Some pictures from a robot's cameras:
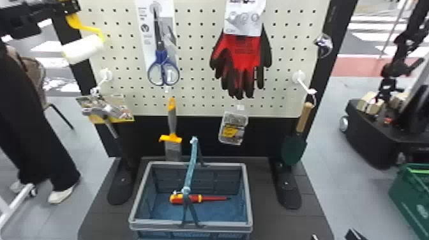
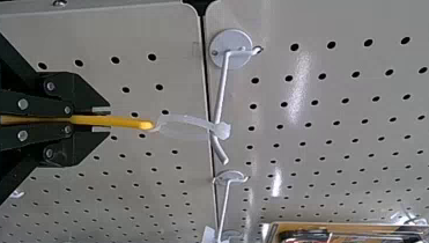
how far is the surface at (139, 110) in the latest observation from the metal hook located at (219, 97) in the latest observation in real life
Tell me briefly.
I get 10.0 centimeters.

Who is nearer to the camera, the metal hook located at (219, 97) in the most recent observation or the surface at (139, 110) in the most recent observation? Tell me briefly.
Going with the metal hook located at (219, 97) in the most recent observation.

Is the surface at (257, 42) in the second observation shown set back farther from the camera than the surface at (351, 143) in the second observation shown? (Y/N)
N

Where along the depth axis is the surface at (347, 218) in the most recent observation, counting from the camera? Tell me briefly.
Looks like 41.1 centimeters.

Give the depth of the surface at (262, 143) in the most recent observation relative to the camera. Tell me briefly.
Estimated at 27.2 centimeters.

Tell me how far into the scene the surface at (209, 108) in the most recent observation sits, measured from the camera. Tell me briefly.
Roughly 23.8 centimeters from the viewpoint.

